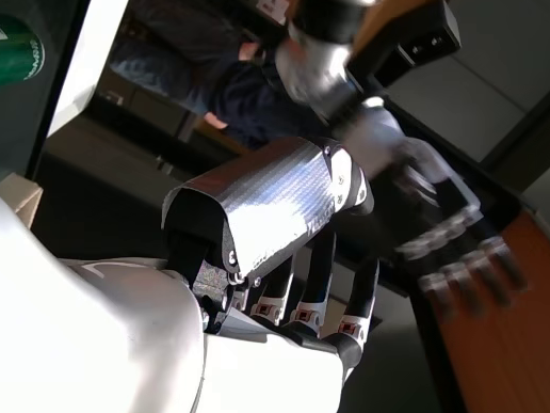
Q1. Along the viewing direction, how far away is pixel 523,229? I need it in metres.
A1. 0.725 metres.

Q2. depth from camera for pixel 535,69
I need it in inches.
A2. 83.4 inches.

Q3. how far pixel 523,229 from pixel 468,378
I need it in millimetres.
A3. 276 millimetres.

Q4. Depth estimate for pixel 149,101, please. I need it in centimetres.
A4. 191.7 centimetres.

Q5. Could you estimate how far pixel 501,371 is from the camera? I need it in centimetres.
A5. 62.9 centimetres.

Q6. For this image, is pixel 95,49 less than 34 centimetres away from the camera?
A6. No.

